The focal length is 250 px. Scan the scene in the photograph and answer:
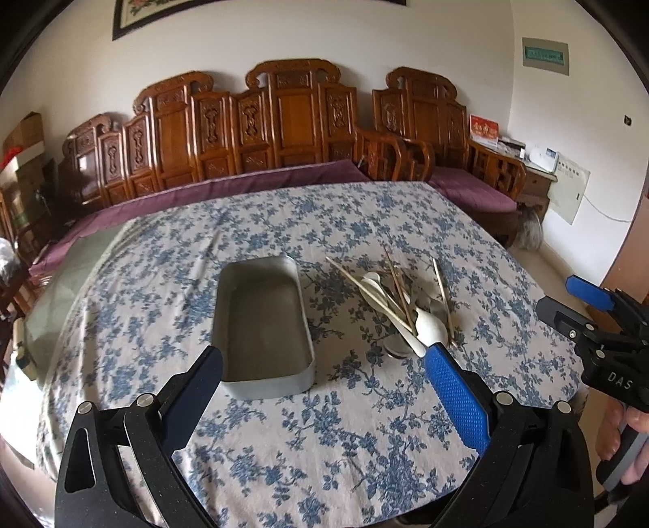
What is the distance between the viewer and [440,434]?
0.230m

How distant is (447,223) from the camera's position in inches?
23.34

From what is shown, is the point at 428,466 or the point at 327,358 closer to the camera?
the point at 428,466

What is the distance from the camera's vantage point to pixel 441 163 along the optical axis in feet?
4.568

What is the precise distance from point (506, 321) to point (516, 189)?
118.7cm

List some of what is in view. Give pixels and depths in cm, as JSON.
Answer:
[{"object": "table", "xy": [365, 446], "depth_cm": 22.8}]

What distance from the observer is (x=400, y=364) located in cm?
30.9

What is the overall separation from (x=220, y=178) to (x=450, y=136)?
1.460 m

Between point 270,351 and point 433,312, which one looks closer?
point 270,351

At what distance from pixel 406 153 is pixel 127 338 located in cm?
99.3

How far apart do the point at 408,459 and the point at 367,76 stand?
5.456 ft

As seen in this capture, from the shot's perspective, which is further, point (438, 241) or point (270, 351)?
point (438, 241)

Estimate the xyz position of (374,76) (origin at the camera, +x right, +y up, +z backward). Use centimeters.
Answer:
(30.1, 119.3, -111.5)

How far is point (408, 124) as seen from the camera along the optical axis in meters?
1.258

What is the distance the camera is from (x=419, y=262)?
471mm

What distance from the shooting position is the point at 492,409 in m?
0.062

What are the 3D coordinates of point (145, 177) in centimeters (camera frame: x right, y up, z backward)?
(-105.8, 58.5, -111.6)

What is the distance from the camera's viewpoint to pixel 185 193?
1.075 m
